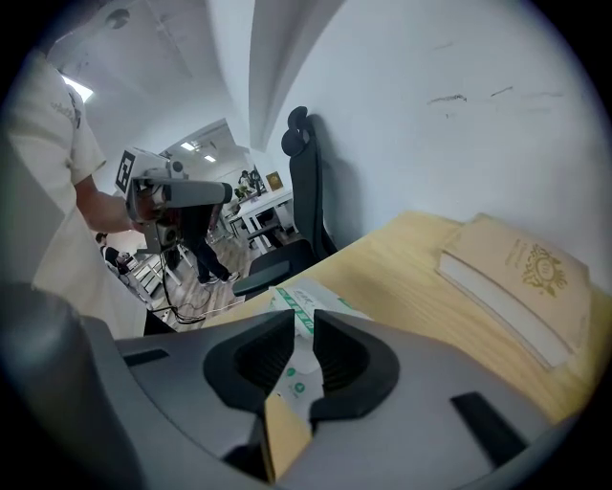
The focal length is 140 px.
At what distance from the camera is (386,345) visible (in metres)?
0.058

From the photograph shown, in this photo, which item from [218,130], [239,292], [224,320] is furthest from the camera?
[218,130]

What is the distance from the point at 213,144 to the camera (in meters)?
3.538

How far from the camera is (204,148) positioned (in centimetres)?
345.8

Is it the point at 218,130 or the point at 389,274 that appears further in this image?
the point at 218,130

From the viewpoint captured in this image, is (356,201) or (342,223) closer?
(356,201)

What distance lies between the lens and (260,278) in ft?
1.660

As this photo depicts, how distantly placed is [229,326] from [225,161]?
5.316 meters

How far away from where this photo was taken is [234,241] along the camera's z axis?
3128 millimetres

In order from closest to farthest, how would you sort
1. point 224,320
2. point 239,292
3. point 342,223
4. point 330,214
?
point 224,320, point 239,292, point 342,223, point 330,214

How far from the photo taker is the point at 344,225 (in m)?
0.788

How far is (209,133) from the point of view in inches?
119.41

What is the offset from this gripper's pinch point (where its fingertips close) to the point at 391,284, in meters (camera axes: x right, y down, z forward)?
(0.141, 0.014, 0.097)

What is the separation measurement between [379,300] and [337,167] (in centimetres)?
57.1

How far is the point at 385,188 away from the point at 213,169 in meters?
5.217

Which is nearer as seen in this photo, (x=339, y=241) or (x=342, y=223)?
(x=342, y=223)

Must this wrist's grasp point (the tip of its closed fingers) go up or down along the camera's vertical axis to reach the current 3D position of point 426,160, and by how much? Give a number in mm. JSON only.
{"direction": "up", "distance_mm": 235}

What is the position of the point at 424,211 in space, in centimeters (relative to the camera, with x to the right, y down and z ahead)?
(31.0, -7.8, 31.5)

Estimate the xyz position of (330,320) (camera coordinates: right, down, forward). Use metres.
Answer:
(0.016, 0.051, 0.087)

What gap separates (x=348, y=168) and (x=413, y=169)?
0.276 meters

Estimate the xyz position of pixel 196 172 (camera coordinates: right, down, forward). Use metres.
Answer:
(-3.454, -2.181, 3.674)

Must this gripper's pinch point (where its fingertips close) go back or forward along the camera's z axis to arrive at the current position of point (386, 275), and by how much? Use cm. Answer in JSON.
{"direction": "forward", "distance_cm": 11.5}

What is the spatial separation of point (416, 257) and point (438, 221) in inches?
5.52

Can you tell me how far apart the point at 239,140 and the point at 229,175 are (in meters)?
2.944

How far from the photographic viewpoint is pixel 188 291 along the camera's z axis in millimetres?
1935

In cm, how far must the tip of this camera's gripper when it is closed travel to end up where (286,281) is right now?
20.1

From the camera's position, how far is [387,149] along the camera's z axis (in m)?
0.324
